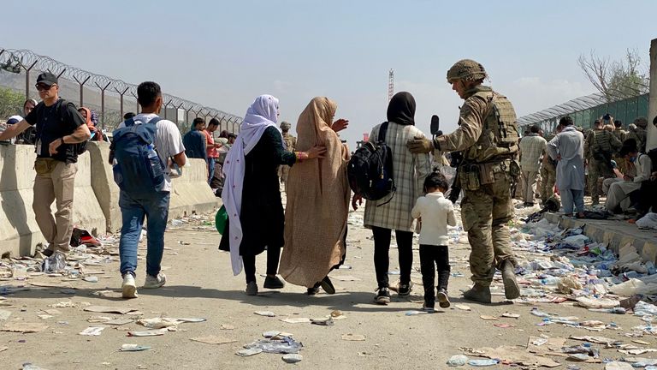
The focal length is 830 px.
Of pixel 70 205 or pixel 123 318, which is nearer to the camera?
pixel 123 318

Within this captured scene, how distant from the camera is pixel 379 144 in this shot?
22.6 feet

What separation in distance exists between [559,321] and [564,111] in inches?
1075

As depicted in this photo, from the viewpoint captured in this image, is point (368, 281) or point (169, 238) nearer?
point (368, 281)

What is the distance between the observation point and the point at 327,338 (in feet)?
17.7

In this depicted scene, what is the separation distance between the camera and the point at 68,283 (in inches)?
293

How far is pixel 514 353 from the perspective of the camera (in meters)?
5.12

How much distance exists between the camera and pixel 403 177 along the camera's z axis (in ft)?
22.9

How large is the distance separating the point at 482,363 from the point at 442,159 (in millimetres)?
2735

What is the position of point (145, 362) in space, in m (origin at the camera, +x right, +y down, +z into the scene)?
(-1.00, 0.98, 4.58)

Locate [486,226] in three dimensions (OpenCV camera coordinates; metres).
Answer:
(1.33, 0.35, 7.02)

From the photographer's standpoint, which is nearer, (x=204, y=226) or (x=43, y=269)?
(x=43, y=269)

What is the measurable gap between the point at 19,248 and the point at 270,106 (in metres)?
3.21

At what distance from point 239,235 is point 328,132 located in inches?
45.7

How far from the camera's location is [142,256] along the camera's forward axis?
959 cm

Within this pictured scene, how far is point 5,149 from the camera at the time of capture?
336 inches

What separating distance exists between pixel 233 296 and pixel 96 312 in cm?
133

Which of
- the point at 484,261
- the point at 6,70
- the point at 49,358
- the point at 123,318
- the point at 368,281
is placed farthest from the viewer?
the point at 6,70

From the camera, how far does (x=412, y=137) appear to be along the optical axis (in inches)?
272

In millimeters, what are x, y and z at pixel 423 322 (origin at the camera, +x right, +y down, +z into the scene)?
(692, 997, 6047)

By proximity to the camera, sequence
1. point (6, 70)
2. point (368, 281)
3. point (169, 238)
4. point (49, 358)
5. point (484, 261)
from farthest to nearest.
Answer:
point (6, 70), point (169, 238), point (368, 281), point (484, 261), point (49, 358)

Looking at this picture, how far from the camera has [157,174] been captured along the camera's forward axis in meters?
6.79

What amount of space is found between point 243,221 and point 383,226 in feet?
3.99
